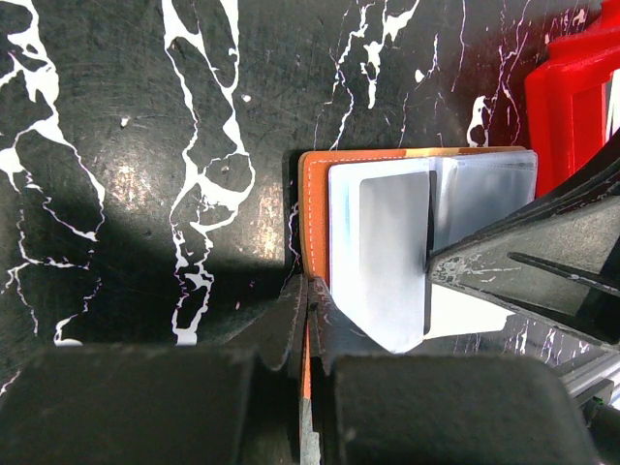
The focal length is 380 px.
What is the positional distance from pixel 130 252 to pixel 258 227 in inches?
1.71

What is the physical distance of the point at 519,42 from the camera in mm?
225

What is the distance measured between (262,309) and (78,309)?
61 millimetres

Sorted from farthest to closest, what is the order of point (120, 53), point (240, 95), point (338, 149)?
point (338, 149) > point (240, 95) > point (120, 53)

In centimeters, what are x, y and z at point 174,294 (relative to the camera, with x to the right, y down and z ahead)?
(-4.4, 1.9, 12.2)

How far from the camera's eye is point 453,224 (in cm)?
18.9

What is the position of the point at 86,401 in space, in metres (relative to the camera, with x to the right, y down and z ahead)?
(-0.019, 0.014, 0.032)

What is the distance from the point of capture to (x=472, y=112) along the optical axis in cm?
20.7

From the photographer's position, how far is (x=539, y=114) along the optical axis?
9.11 inches

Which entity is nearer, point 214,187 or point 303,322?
point 303,322

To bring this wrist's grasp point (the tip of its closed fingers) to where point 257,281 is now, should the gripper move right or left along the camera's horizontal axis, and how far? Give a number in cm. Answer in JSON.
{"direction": "left", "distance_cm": 1.8}

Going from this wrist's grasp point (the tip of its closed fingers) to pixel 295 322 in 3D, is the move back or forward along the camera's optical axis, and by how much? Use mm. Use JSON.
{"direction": "back", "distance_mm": 52}

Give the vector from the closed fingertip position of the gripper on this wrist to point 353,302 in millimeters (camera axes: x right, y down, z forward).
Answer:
(19, 9, 10)

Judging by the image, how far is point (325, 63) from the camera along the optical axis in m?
0.142

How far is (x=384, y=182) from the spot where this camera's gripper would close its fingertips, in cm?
5.4

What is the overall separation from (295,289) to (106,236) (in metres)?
0.059

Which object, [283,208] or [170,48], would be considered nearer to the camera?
[170,48]

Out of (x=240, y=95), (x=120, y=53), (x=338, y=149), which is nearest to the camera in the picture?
(x=120, y=53)

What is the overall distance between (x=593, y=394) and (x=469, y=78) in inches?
17.40

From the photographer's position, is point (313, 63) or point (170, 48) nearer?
point (170, 48)

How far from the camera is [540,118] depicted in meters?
0.232

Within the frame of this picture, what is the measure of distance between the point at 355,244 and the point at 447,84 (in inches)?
3.96

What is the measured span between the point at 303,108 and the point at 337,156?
0.022 m

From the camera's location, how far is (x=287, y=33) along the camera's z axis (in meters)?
0.130

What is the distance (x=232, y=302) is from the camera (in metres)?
0.136

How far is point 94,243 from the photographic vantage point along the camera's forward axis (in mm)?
105

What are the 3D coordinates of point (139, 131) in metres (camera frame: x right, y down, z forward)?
(-0.049, -0.030, 0.107)
